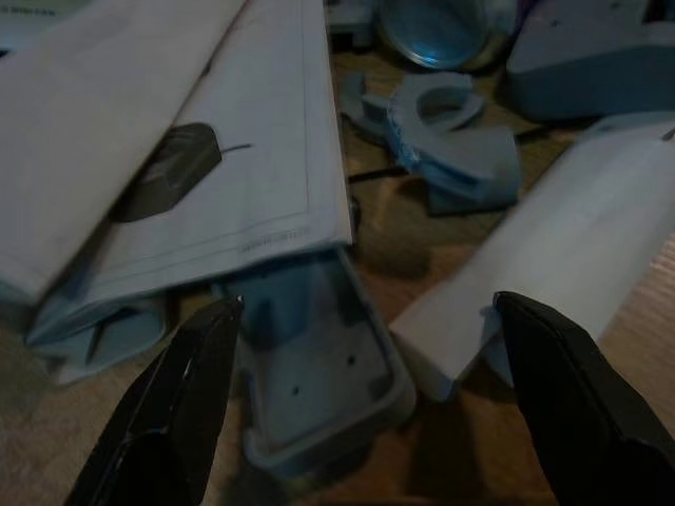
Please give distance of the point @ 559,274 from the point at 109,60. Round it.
My estimate is 18cm.
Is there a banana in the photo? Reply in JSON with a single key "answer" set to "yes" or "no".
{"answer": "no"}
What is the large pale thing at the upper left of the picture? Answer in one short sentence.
It is a folded sheet of paper with a dark picture printed on it.
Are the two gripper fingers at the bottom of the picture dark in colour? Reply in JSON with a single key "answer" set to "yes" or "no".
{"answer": "yes"}
